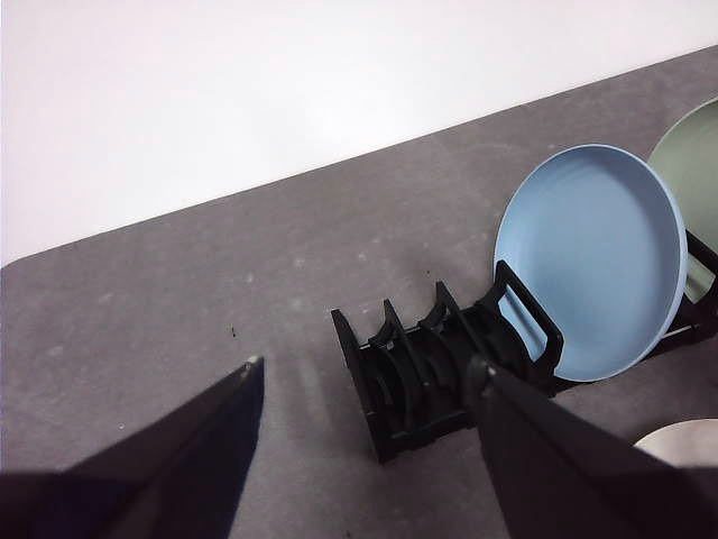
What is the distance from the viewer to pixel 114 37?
0.612 meters

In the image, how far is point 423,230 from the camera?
0.669m

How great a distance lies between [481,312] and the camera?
52.7cm

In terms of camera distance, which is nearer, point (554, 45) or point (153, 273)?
point (153, 273)

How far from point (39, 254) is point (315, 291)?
44.7cm

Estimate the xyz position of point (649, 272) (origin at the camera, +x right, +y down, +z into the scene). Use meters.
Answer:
(0.222, 0.002, 0.404)

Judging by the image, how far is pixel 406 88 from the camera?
0.775m

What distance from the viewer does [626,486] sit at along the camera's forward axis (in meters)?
0.068

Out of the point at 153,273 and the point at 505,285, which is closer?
the point at 505,285

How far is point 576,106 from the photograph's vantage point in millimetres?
828

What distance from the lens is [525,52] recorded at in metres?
0.798

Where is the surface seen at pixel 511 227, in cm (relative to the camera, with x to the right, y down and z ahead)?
(14.4, -4.3, 51.2)

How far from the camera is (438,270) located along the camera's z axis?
61.4 cm

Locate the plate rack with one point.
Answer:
[432,376]

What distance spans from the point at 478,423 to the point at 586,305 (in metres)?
0.374

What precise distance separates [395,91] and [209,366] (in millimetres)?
484

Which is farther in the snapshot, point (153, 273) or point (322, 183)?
point (322, 183)

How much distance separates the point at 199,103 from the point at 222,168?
4.08 inches
